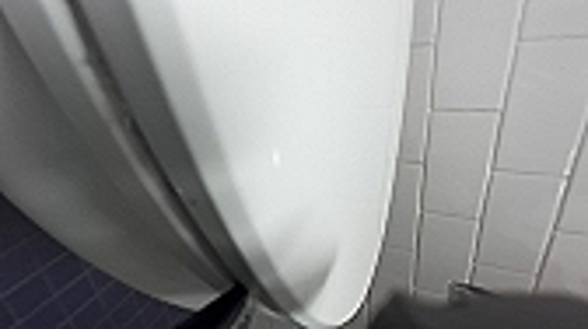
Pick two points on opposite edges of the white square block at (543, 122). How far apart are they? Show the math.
True size ≈ 13.8 cm
Edge pixels: (535, 169), (558, 42)
Size in pixels = √((558 − 535)² + (169 − 42)²) = 129 px
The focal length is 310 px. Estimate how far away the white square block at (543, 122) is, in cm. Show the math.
Distance from the camera = focal length × true size / size in pixels = 310 × 13.8 / 129 = 33.2 cm
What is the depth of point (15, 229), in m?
0.43
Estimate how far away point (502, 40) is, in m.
0.33
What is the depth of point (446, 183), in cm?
41.5
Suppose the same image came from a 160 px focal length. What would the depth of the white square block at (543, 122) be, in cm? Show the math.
Distance from the camera = focal length × true size / size in pixels = 160 × 13.8 / 129 = 17.1 cm
